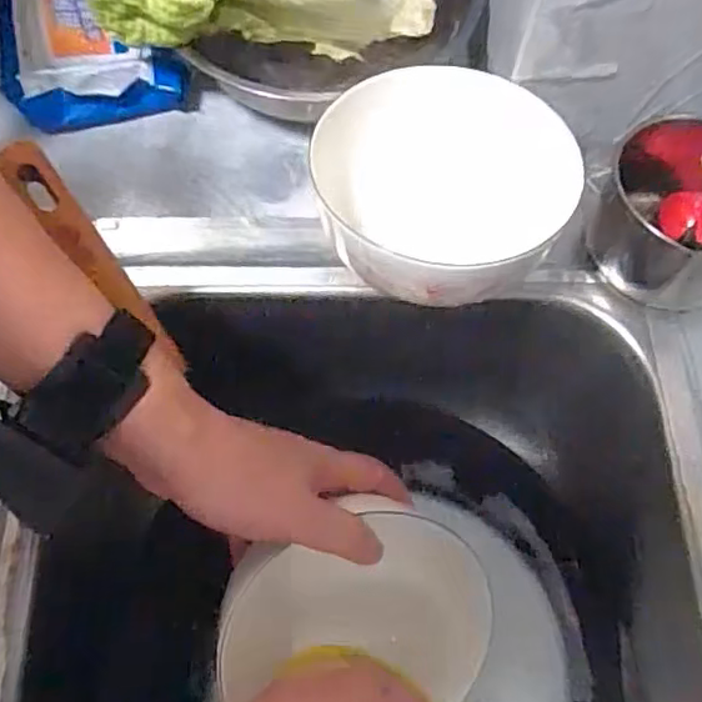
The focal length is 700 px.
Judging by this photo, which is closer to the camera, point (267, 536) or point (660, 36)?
point (267, 536)

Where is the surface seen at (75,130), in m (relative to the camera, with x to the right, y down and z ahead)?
(-0.197, -0.157, 0.508)

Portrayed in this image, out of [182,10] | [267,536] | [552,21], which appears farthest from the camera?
[182,10]

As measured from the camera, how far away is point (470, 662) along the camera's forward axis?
393 millimetres

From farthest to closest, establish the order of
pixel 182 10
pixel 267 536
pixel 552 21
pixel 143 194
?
pixel 143 194
pixel 182 10
pixel 552 21
pixel 267 536

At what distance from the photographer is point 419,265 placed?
364 millimetres

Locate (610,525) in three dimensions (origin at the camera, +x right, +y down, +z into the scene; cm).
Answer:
(18.1, 12.2, 48.5)

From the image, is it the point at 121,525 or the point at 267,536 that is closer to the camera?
the point at 267,536

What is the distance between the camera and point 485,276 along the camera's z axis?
14.55 inches

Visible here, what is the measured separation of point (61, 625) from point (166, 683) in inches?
2.87

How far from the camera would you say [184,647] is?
419mm

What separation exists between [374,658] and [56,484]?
0.687ft

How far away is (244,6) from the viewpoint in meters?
0.46

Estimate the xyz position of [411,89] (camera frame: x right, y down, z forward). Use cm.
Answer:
(3.7, -16.1, 44.1)

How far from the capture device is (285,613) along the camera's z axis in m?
0.42

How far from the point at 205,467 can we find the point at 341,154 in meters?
0.24

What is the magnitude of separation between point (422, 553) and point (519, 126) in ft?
0.87

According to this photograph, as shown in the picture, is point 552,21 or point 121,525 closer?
point 552,21

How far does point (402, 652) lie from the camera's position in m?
0.40

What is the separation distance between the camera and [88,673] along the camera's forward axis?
0.40 m

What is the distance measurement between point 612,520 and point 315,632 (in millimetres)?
221

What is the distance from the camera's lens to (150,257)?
1.507 feet

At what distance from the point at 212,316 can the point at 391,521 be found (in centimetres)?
17.0
